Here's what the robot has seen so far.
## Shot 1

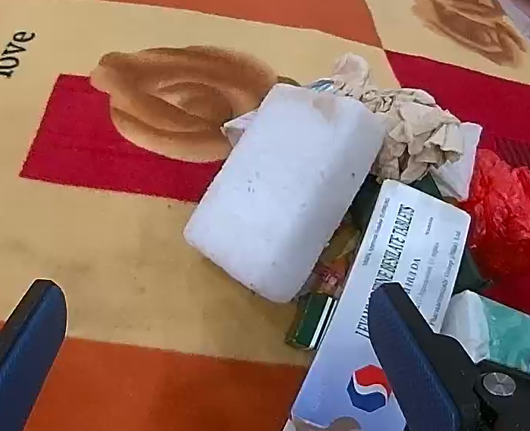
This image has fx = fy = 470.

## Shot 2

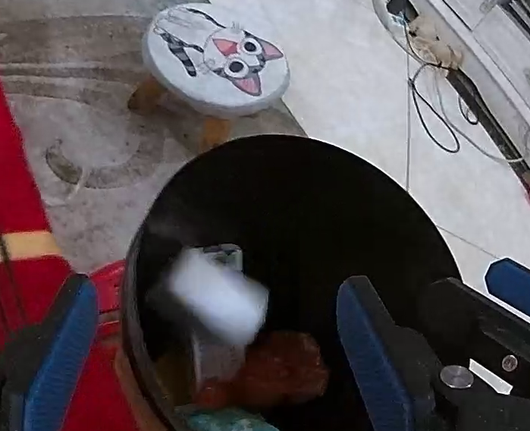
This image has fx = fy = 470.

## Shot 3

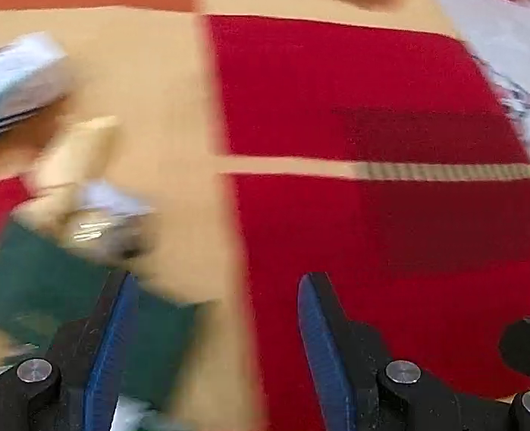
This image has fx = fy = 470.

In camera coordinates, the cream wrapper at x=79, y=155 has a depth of 20.7cm.
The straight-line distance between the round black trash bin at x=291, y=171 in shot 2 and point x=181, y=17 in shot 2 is 61.2cm.
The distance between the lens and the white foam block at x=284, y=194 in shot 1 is 18.6cm.
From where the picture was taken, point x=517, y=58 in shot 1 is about 42.4cm away.
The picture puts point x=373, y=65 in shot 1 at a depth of 34.6cm.
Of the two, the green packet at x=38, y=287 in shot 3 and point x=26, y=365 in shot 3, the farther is the green packet at x=38, y=287 in shot 3.
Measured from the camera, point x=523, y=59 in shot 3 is 130.7cm away.
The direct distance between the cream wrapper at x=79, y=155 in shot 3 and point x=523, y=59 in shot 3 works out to 152.5cm.
